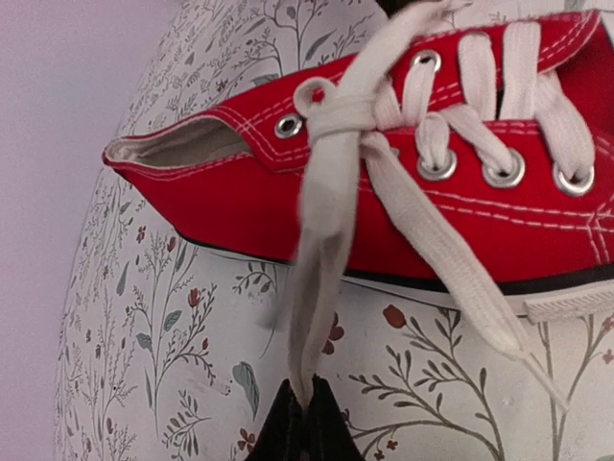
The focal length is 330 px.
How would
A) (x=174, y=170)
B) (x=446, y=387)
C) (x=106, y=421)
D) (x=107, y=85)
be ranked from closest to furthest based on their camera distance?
(x=446, y=387) < (x=174, y=170) < (x=106, y=421) < (x=107, y=85)

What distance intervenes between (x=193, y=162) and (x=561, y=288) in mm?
142

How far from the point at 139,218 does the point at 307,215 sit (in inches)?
9.35

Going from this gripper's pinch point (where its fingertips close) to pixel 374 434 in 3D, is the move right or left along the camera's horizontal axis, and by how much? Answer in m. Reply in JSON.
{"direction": "right", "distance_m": 0.025}

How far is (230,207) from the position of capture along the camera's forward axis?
0.109m

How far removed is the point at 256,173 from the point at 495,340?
8.3cm

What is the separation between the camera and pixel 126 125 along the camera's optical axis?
0.417m

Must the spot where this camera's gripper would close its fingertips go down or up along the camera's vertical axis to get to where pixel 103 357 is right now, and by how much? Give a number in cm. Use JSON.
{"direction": "down", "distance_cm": 6.8}

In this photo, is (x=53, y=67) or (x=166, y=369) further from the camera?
(x=53, y=67)

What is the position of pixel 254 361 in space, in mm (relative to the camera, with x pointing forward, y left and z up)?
(141, 23, -62)

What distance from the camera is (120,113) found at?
1.492 feet

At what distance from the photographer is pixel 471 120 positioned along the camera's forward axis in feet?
0.220

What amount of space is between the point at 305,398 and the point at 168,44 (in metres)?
0.544

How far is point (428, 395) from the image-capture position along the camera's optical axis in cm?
9.3

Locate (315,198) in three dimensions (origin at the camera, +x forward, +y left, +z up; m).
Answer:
(0.078, -0.003, 0.007)

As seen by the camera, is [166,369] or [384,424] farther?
[166,369]

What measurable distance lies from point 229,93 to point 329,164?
0.195m

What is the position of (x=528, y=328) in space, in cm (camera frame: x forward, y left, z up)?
(8.1, -6.8, -3.1)

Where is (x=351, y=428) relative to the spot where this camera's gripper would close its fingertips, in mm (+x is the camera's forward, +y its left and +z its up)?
(10, -17, -22)

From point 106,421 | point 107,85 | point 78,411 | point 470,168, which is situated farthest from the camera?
point 107,85

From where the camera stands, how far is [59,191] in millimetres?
377

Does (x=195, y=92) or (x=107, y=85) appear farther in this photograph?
(x=107, y=85)

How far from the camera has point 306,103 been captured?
97 millimetres

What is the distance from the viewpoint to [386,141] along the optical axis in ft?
0.261

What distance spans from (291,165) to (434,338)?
7.3 cm

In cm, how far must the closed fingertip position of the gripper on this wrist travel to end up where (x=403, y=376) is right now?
3.4

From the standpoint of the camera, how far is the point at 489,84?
6.8 centimetres
